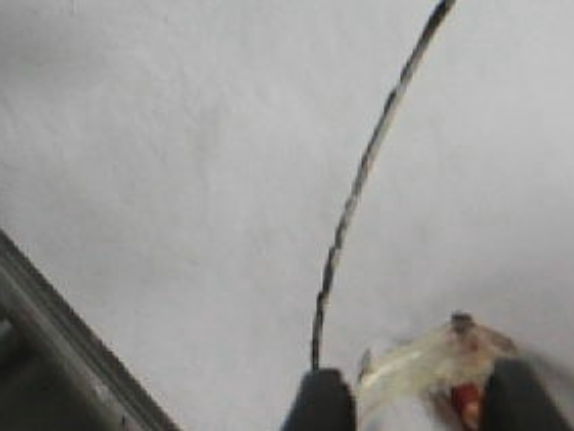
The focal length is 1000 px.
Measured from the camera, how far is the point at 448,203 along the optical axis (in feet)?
0.699

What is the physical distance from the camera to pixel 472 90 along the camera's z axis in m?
0.210

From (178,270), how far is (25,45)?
8.8 centimetres

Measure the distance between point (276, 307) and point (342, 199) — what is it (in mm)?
29

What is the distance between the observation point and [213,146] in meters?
0.249

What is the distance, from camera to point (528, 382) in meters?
0.107

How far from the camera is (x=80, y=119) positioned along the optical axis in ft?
0.911

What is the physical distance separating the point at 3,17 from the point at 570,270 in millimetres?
182

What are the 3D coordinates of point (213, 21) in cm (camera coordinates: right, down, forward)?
(-1.8, -4.9, 25.4)

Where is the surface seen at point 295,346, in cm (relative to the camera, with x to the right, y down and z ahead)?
(0.2, 2.9, 22.7)

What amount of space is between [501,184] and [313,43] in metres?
0.059

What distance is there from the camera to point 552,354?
0.204m

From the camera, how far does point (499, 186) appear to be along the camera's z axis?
207 millimetres

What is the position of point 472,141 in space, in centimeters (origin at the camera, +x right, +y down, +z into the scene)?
(4.0, -1.6, 21.0)

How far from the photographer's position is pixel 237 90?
0.809 ft

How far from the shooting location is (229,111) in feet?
0.811
